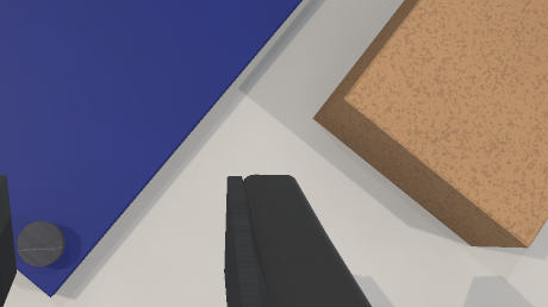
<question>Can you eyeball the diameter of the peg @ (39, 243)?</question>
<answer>about 16 mm</answer>
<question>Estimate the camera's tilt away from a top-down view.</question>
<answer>about 14°</answer>
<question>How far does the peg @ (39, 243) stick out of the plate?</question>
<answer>about 11 mm</answer>
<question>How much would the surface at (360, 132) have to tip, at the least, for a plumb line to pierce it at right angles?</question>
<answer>about 90°</answer>
